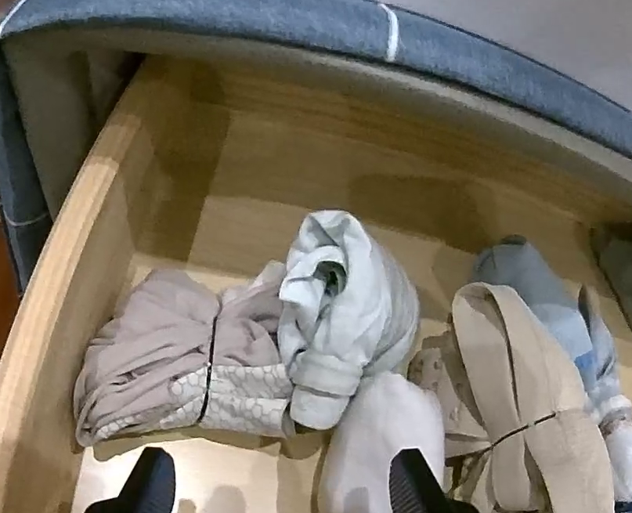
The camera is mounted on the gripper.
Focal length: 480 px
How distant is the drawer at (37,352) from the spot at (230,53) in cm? 11.5 centimeters.
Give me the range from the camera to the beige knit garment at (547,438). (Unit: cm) 18.1 centimeters.
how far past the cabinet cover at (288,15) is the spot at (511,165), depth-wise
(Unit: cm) 18.9 centimeters.
